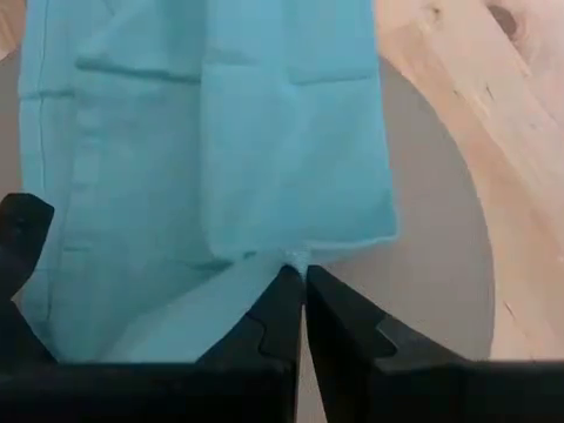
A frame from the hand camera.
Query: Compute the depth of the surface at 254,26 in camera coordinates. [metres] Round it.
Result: 0.20
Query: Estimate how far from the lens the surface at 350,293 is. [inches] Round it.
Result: 3
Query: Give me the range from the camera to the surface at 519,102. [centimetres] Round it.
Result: 24
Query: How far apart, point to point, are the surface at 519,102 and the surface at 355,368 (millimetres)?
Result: 243
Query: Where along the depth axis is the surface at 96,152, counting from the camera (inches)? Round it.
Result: 8
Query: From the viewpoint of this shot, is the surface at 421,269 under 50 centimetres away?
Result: yes
